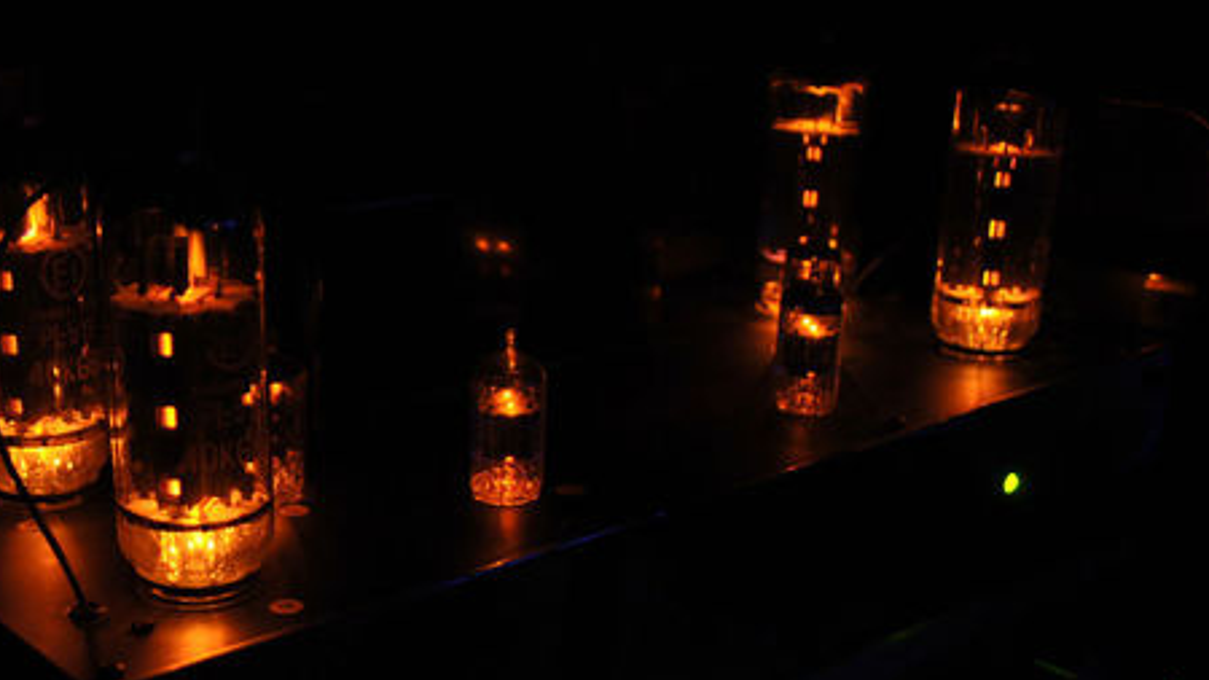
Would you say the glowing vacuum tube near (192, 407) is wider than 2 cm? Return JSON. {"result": true}
